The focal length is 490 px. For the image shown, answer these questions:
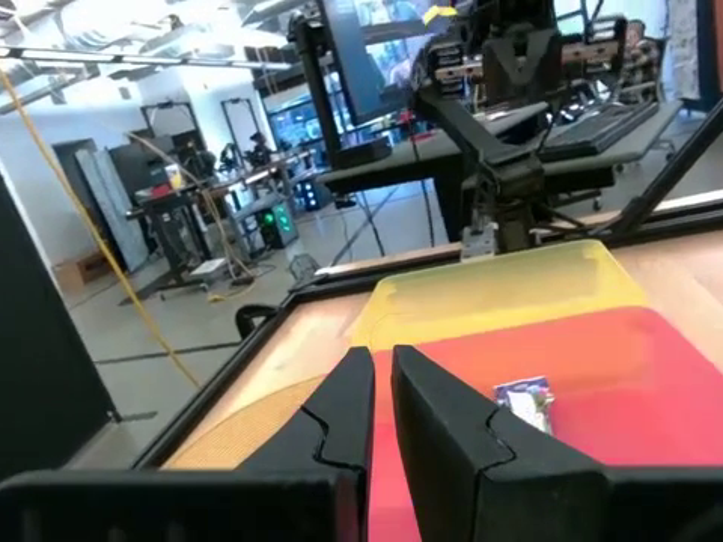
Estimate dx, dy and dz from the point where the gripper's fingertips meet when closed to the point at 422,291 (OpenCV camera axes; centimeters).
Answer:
(7.1, 0.5, 49.7)

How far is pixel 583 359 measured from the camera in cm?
40.2

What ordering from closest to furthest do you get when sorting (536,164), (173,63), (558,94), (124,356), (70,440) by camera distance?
(558,94) → (536,164) → (70,440) → (124,356) → (173,63)

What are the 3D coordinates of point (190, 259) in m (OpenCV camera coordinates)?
(-1.820, -0.119, 5.086)

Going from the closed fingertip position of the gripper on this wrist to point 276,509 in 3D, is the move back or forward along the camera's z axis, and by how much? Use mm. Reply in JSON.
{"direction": "back", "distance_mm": 75}

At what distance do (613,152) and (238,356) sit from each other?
0.81 metres

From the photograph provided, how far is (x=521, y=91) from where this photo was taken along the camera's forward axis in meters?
0.46

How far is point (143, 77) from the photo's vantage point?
5079 mm

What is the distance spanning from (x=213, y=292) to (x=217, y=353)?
1.44 metres

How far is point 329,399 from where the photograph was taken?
77 millimetres

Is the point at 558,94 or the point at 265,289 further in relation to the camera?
the point at 265,289

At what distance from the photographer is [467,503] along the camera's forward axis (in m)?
0.06

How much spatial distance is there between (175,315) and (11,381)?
6.800 ft

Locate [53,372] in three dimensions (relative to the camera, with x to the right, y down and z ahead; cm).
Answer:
(-155.1, 51.2, 234.5)

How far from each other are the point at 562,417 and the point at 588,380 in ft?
0.13

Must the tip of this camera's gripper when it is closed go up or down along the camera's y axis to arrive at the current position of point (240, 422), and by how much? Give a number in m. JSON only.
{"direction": "down", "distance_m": 0.143}

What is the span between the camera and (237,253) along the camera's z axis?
16.546ft

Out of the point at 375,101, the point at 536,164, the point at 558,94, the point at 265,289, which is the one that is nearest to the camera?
the point at 558,94

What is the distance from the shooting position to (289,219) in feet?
17.11

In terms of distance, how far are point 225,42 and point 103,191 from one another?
6.762ft

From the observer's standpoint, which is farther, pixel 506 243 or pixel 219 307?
pixel 219 307

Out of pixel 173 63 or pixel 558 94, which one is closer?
pixel 558 94

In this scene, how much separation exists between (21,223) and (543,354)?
8.779ft

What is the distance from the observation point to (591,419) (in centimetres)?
38.1

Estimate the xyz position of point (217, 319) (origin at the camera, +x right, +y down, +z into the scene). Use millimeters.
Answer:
(-1135, 386, 3779)

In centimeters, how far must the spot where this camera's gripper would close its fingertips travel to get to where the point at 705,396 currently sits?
29.7

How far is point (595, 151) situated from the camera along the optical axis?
0.99 meters
